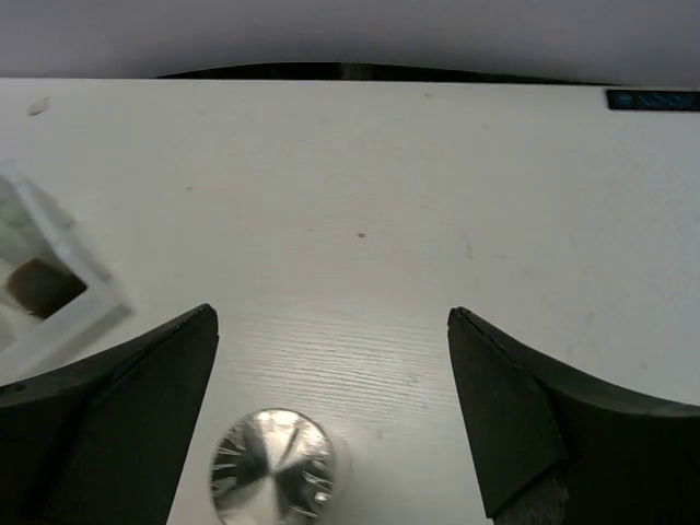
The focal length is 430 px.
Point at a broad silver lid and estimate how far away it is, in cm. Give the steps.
Position in the image: (273, 465)
Edges: (211, 467), (335, 467)
Apparent size = 335 - 211 = 124 px
True size ≈ 6.8 cm
Distance from the camera = focal length × true size / apparent size = 430 × 6.8 / 124 = 23.6 cm
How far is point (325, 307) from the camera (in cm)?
42.3
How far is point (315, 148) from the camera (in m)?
0.500
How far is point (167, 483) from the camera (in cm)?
10.9
